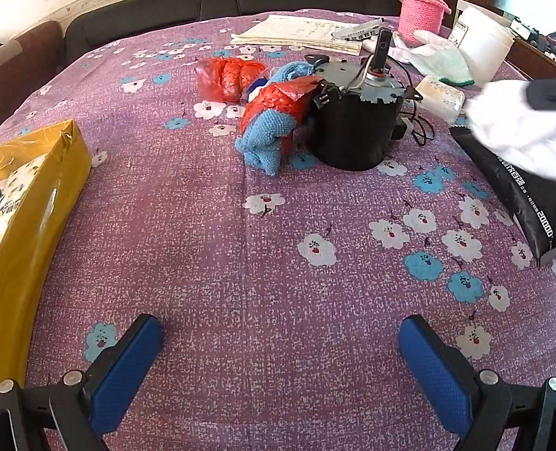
Given the surface at (493, 250) and the surface at (218, 71), return the one farther from the camera.
(1) the surface at (218, 71) (2) the surface at (493, 250)
Answer: 1
For this image, determine the depth of the surface at (289, 434).
(1) 7.1 inches (2) 3.3 inches
Answer: 2
Report the depth value at the surface at (110, 57).
(1) 7.3 inches (2) 15.6 inches (3) 71.6 inches (4) 33.4 inches
Answer: 2
Say the depth of the surface at (321, 224).
(1) 5.7 inches (2) 12.1 inches
Answer: 1
With the surface at (390, 292) as zero, what's the depth of the surface at (112, 113)?
(1) 11.0 inches (2) 6.8 inches (3) 4.2 inches
Answer: 3
